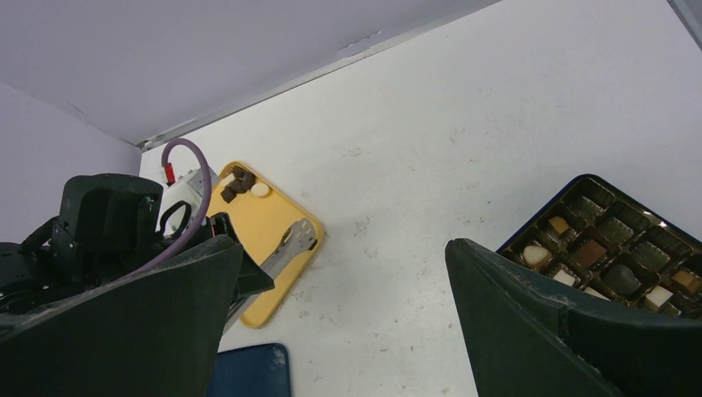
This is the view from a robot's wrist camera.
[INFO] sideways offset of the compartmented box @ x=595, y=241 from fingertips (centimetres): right 31
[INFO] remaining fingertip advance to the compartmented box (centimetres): 16
